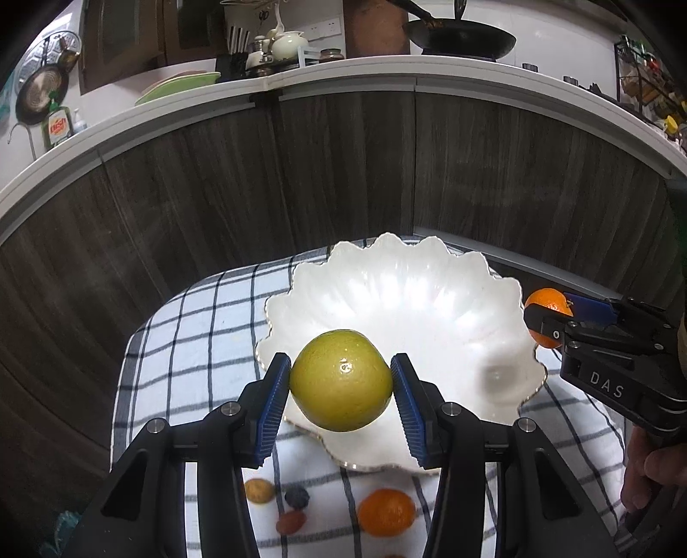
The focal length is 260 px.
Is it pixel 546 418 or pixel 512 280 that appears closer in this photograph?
pixel 546 418

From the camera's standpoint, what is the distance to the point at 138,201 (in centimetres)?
36.7

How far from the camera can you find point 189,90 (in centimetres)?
33.9

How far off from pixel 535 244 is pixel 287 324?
0.51 meters

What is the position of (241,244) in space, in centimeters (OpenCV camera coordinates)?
(-25.6, -12.3, 64.9)

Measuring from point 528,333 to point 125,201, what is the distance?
631 mm

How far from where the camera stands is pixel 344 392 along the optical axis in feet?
0.31

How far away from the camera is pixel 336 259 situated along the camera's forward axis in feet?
1.08

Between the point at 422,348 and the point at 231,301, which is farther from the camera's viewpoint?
the point at 231,301

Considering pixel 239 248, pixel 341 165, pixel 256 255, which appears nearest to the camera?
pixel 341 165

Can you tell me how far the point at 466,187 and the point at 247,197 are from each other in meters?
0.52

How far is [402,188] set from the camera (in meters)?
0.54

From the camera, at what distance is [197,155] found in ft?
1.46

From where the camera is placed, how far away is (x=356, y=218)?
65.2 centimetres

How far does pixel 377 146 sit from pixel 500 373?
0.49 meters

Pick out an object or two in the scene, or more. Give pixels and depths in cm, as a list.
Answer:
- yellow-brown fruit (259,491): 16.6 cm
- yellow-green citrus fruit (341,380): 9.5 cm
- mandarin (547,302): 14.3 cm
- white scalloped bowl (412,287): 33.6 cm
- checked cloth (193,326): 33.5 cm

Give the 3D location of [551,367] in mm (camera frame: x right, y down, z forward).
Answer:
(249, 89, 228)

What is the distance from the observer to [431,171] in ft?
1.57
